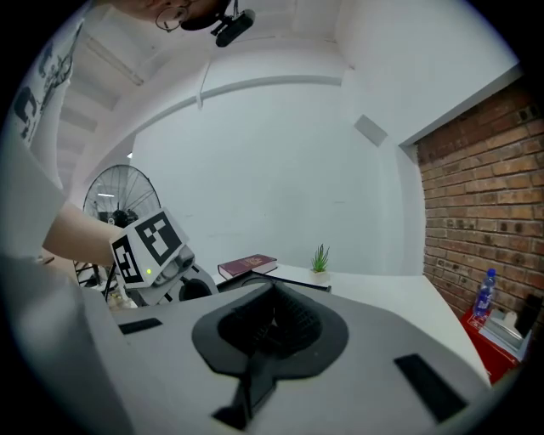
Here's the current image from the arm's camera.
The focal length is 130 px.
I want to know how far the spot at pixel (258, 271) is from the camera.
1. 102.4 cm
2. 54.9 cm
Answer: 2. 54.9 cm
Figure out whether the spot at pixel (235, 281) or the spot at pixel (223, 187) is nearer the camera.
1. the spot at pixel (223, 187)
2. the spot at pixel (235, 281)
Answer: 2. the spot at pixel (235, 281)
Quick one: depth of the spot at pixel (266, 182)?
1. 44.6 cm
2. 89.0 cm
Answer: 2. 89.0 cm
